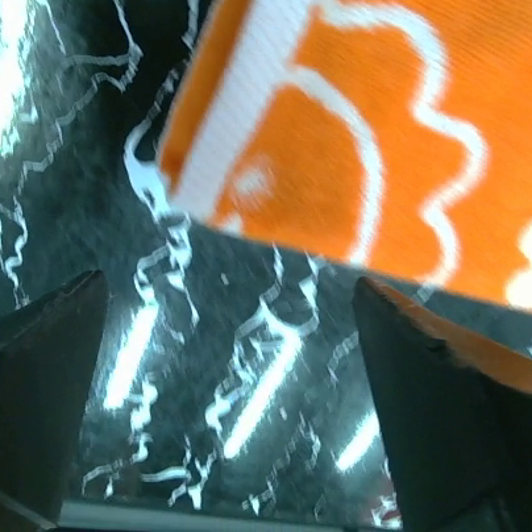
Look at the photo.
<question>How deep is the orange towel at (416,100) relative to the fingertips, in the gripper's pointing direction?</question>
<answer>The orange towel at (416,100): 4.2 cm.</answer>
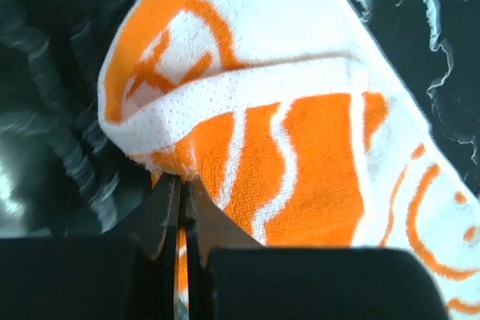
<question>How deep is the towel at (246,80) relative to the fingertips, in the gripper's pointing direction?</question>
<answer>The towel at (246,80): 3.1 cm.</answer>
